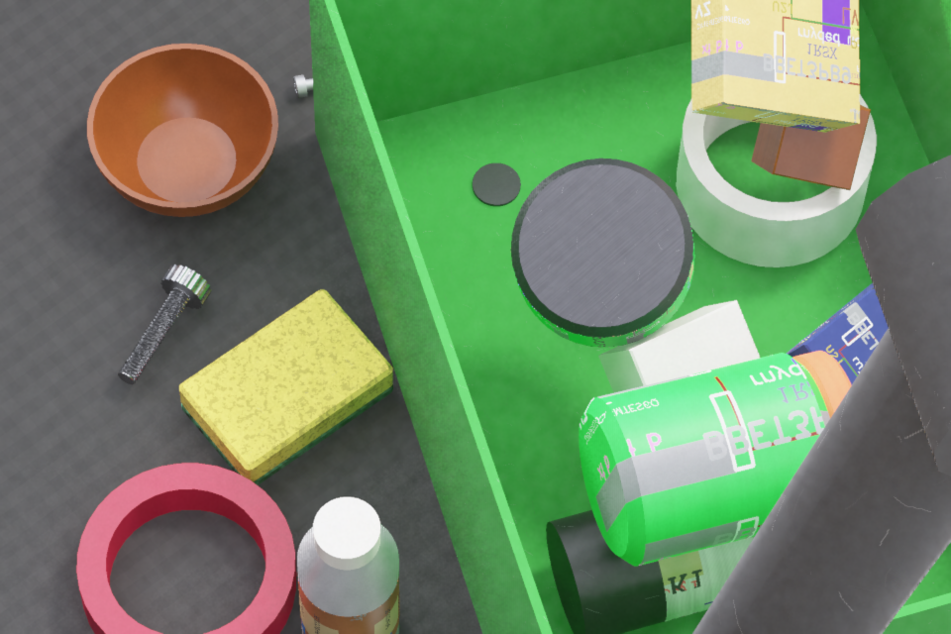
distance camera the surface at (651, 286)
Answer in feet.

Somewhere near 5.3 feet.

i need the depth for the coin at pixel (496, 184)
Answer in feet.

It's 5.8 feet away.

Which lies at a shorter distance from the camera: the bowl at pixel (182, 129) or the surface at (778, 433)?

That would be the surface at (778, 433).

Find the depth of the bottle at pixel (349, 573). Answer in feet.

5.1 feet or so.

Which sits closer to the camera, the surface at (908, 368) or the bolt at pixel (179, 297), in this frame?

The surface at (908, 368) is nearer the lens.

Camera-to-surface at (825, 485) range? Answer in feet.

Its depth is about 3.6 feet.

